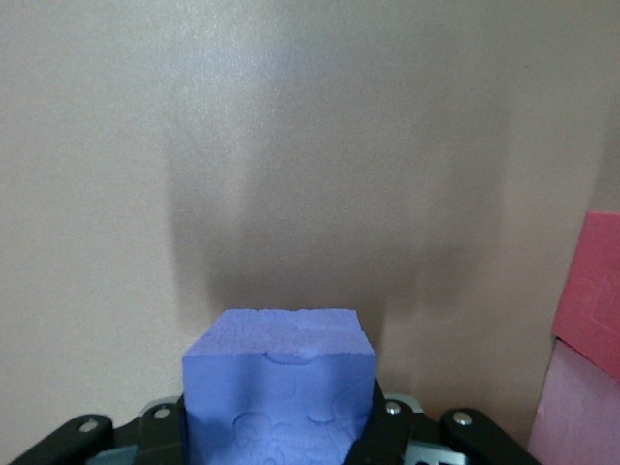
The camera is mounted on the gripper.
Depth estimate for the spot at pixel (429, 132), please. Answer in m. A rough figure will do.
0.16 meters.
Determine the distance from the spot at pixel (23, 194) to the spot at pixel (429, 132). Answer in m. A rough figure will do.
0.17 meters.
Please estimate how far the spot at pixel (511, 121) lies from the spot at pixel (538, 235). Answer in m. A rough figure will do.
0.05 meters.
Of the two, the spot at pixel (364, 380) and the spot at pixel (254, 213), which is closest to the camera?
The spot at pixel (364, 380).
